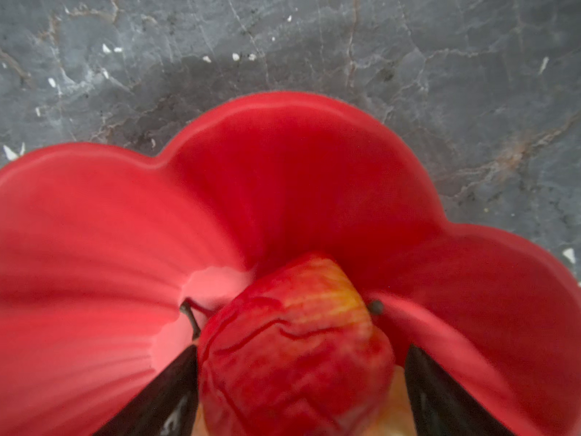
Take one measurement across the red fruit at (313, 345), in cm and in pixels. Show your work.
Real span: about 6.2 cm
Endpoints: (198, 345), (391, 345)
Span in pixels = 391 - 198 = 193 px
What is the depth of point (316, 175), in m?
0.084
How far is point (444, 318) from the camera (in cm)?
10.3
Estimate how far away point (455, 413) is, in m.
0.064
